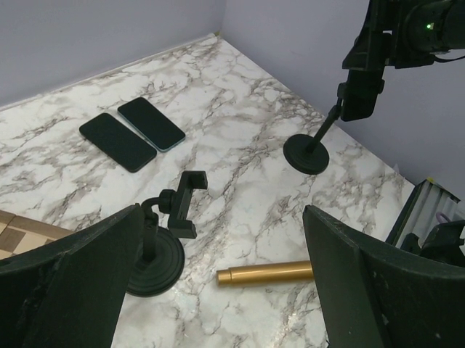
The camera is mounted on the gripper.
### Swinging the camera to the left, is the black round-based stand seen at [154, 277] lost from view earlier or later than the middle of the current shot?
[A] later [B] earlier
[A]

### Which side edge, left or right, could the chessboard seen at [23, 235] reach only after the longer sideways trip?
[A] right [B] left
[A]

